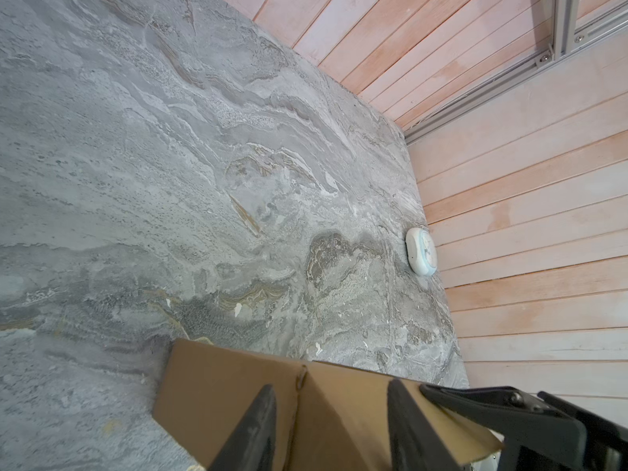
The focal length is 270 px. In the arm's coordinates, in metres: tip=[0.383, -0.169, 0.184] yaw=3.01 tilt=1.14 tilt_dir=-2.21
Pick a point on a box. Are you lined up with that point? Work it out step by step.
Box: at (331, 425)
Going straight down, the gripper lands at: (303, 397)
Gap right in the image ~ 0.002 m
Gap up in the image ~ -0.008 m
Image right, in the arm's axes = (cos(yaw), sin(yaw)) = (cos(3.01), sin(3.01)) = (-0.991, 0.131)
Image up, in the arm's axes = (-sin(yaw), cos(yaw)) = (-0.131, -0.991)
Move = gap right * image right + gap up * image up = 0.002 * (-0.991, 0.131) + (-0.008) * (-0.131, -0.991) = (-0.001, 0.008) m
Goal = tip + move = (0.383, -0.169) + (-0.001, 0.008) = (0.382, -0.161) m
Length of the move = sqrt((-0.001)**2 + 0.008**2) = 0.008 m
Lined up (within 0.02 m)? 0.008 < 0.02, so yes
